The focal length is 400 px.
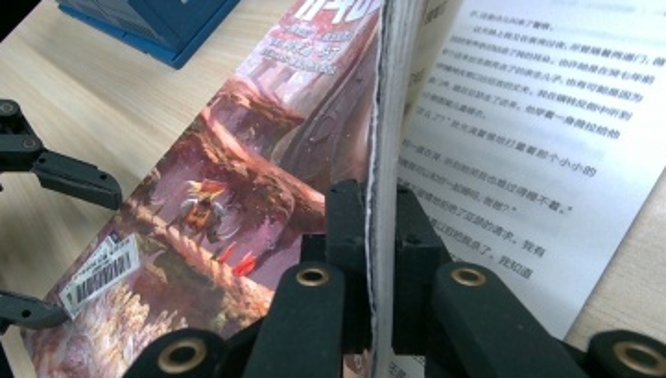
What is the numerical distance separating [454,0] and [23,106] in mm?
342

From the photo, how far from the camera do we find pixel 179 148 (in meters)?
0.21

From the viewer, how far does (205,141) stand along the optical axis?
20.1cm

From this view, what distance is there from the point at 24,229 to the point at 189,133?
0.13 metres

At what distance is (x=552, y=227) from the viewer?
12.3cm

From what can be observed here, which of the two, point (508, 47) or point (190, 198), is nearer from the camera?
point (508, 47)

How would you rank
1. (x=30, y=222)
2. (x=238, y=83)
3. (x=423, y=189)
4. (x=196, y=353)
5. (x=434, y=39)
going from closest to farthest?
(x=196, y=353), (x=423, y=189), (x=434, y=39), (x=238, y=83), (x=30, y=222)

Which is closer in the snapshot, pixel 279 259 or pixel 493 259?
pixel 493 259

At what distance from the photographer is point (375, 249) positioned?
0.07 metres

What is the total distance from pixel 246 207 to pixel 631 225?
13.4 centimetres

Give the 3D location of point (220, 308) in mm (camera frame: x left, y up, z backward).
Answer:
(42, -45, -151)

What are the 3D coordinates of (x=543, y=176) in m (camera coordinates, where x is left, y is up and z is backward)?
(-0.069, 0.004, -0.131)

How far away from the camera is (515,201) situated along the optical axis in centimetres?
13.1

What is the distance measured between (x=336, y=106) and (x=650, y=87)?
113mm

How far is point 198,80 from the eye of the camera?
9.41 inches

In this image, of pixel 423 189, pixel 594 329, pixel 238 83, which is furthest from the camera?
pixel 238 83

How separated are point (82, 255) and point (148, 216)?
4.4cm

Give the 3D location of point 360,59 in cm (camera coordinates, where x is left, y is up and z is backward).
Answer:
(-1.3, 6.1, -18.7)

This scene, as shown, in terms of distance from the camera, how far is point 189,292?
0.16m

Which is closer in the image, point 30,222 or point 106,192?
point 106,192

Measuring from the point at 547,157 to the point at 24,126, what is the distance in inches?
9.09

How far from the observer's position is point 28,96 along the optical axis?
1.076ft

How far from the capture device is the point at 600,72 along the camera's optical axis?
0.458ft
